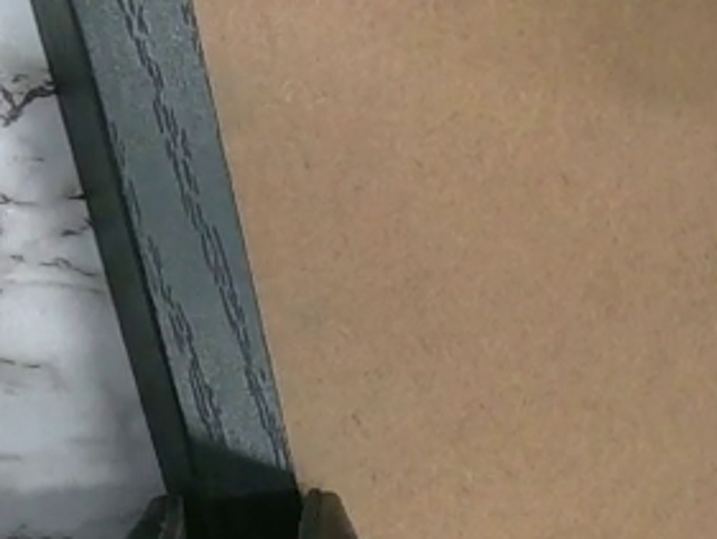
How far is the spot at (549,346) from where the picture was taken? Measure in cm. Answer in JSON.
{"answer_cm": 17.8}
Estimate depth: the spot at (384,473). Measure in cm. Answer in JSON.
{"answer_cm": 16.2}
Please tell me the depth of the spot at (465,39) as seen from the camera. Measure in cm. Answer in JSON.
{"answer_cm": 15.8}
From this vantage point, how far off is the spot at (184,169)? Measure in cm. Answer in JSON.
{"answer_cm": 13.3}
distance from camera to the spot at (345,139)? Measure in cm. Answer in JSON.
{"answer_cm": 15.0}
